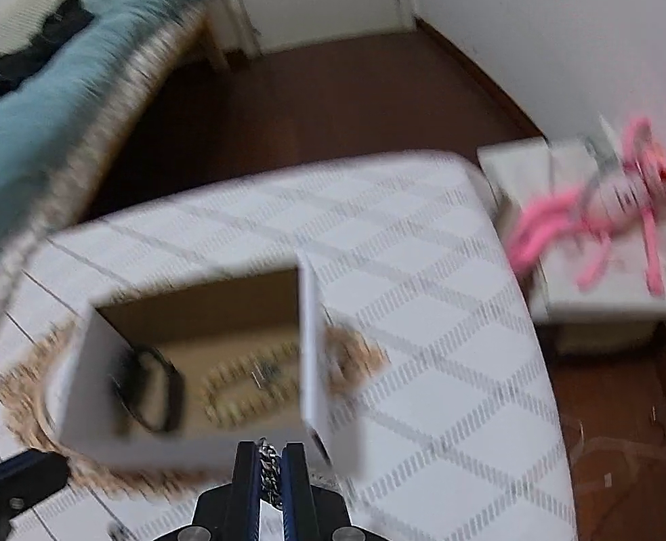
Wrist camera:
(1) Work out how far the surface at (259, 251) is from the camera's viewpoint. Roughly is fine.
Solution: about 39 cm
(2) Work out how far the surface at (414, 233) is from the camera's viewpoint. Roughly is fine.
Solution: about 38 cm
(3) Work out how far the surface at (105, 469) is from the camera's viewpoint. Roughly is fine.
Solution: about 27 cm
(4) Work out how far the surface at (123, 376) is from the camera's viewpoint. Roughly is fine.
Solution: about 29 cm
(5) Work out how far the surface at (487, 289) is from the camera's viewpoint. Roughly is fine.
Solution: about 33 cm
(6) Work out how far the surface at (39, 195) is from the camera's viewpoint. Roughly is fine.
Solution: about 58 cm
